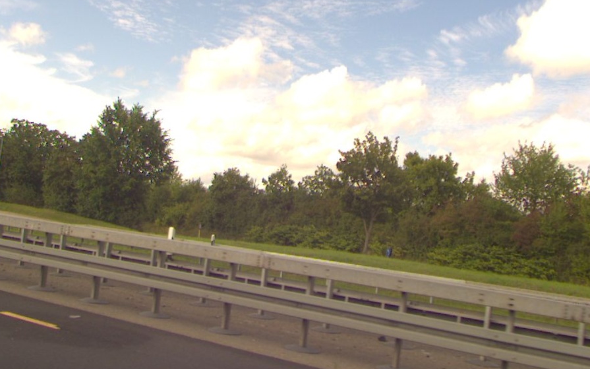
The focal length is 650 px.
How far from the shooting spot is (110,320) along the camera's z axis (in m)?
8.95

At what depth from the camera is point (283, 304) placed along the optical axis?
863 centimetres

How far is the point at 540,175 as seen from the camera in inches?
2133

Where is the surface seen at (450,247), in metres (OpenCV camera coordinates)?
(13.83, 5.40, 58.26)

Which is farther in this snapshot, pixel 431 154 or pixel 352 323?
pixel 431 154

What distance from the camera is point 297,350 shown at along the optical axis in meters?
8.68

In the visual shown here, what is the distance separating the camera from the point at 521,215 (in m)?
54.3

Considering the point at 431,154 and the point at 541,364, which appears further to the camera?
the point at 431,154

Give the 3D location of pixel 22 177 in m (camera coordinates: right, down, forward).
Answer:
(-31.94, -0.73, 75.14)

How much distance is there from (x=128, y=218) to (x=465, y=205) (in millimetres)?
31335

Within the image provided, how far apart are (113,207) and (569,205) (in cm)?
4110

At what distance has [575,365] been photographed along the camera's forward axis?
6.86 metres

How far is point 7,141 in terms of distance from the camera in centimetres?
7607

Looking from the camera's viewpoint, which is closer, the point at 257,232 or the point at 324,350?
the point at 324,350

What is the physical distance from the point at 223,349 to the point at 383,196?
32784mm

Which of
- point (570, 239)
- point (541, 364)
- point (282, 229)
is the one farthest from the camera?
point (282, 229)

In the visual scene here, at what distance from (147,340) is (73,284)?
5765mm

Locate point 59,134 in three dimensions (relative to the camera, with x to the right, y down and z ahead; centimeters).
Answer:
(-2768, -560, 7590)

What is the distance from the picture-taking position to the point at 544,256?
51.6m

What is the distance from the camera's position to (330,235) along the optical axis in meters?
67.8

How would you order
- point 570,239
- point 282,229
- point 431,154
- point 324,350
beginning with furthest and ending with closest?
point 282,229
point 431,154
point 570,239
point 324,350

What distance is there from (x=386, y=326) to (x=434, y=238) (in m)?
52.6

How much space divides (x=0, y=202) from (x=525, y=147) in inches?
2292
